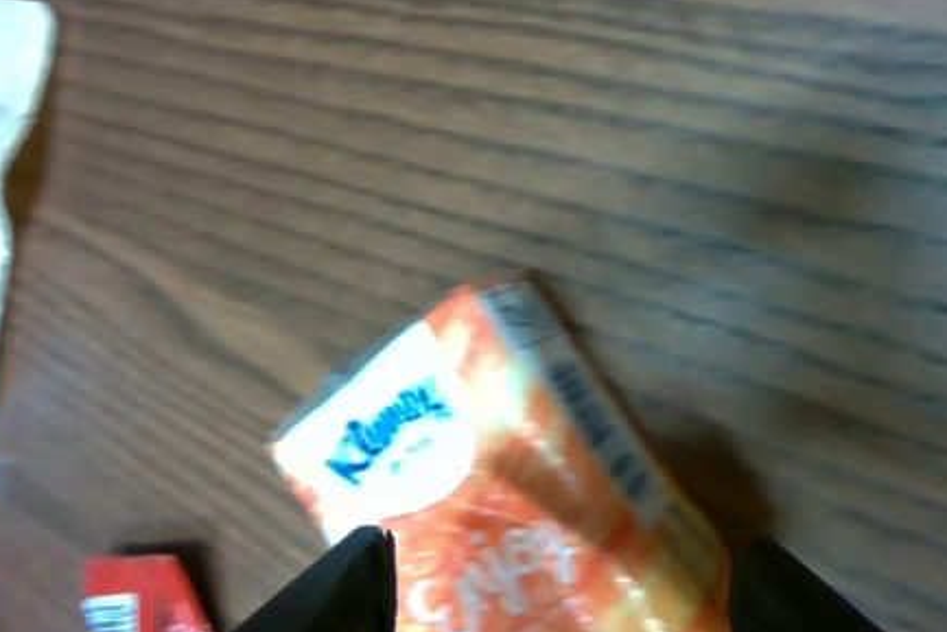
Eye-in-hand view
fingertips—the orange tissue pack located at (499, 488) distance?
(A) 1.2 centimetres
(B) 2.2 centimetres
B

